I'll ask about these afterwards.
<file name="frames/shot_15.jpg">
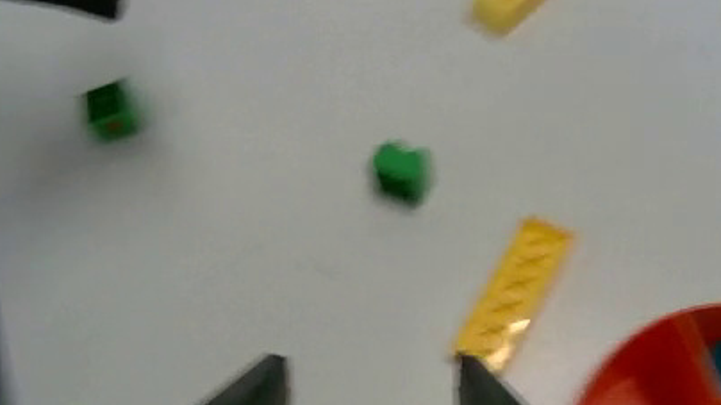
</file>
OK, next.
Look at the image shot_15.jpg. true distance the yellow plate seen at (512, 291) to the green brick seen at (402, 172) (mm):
96
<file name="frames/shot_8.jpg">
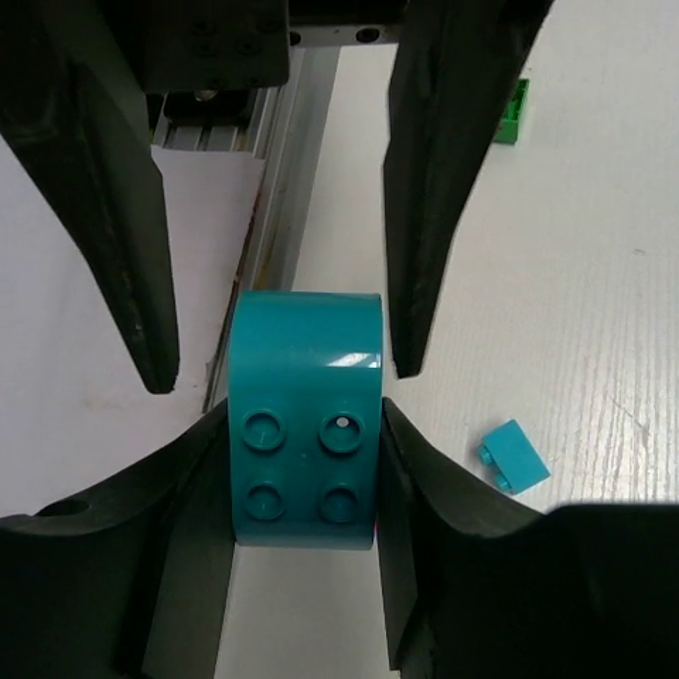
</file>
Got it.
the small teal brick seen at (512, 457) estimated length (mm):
32
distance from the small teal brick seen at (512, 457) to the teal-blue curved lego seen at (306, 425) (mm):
183
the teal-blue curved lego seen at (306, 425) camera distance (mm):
114
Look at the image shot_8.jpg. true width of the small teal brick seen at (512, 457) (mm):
22
